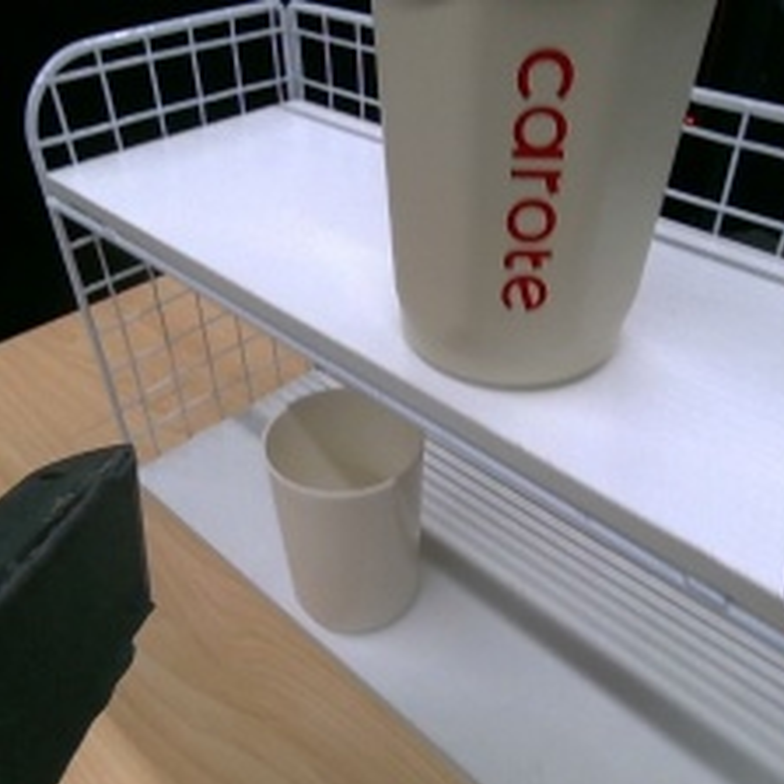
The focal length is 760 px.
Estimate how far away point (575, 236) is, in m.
0.196
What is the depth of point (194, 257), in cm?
29.1
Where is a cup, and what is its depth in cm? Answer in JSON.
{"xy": [344, 449], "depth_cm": 36.9}
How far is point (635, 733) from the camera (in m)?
0.330
